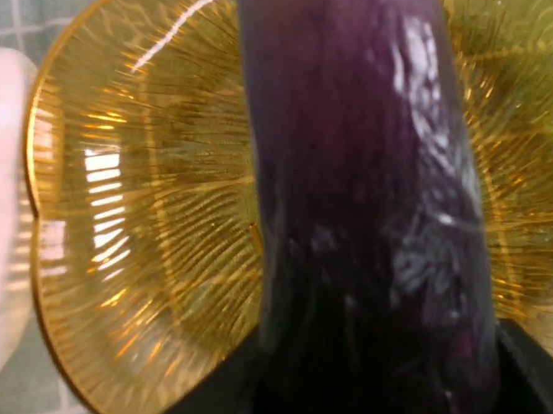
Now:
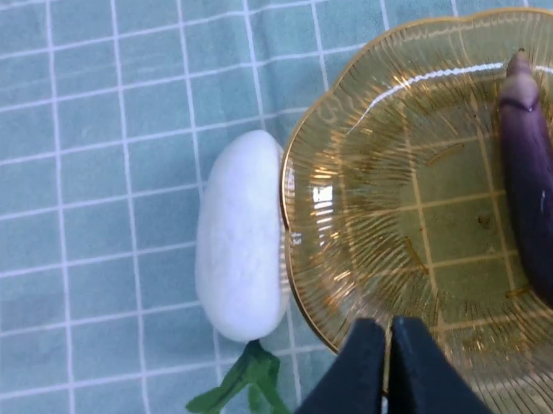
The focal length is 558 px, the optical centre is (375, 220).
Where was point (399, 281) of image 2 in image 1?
[240, 292]
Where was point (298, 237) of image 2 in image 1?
[59, 229]
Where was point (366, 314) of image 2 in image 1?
[186, 348]
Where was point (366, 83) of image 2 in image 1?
out of view
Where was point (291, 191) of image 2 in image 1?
[44, 151]
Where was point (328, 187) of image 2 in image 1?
[121, 148]
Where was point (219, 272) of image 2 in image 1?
out of view
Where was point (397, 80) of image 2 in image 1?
out of view
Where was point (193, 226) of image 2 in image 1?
out of view
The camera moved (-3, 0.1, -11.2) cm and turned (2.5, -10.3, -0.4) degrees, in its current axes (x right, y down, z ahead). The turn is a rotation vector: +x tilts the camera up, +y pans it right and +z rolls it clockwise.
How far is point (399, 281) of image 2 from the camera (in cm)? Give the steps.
Match in image 1: (240, 292)
Lens distortion: small
With the camera's turn undone = (240, 292) rotated by (-2.5, 10.3, 0.4) degrees = (342, 314)
Disparity in x = 342 - 399 = -57 px
Pixels from centre = 342 - 375 = -33 px
Depth = (focal length × move right - pixels from centre × move ahead) / disparity = (558 × (-3) - (-33) × (-11.2)) / (-57) = (-1674 - 369.6) / (-57) = -2043.6 / (-57) = 35.9 cm
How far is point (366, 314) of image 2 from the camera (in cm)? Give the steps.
Match in image 1: (186, 348)
Lens distortion: small
With the camera's turn undone = (186, 348) rotated by (-2.5, 10.3, 0.4) degrees = (290, 367)
Disparity in x = 290 - 366 = -76 px
Pixels from centre = 290 - 375 = -85 px
Depth = (focal length × move right - pixels from centre × move ahead) / disparity = (558 × (-3) - (-85) × (-11.2)) / (-76) = (-1674 - 952) / (-76) = -2626 / (-76) = 34.6 cm
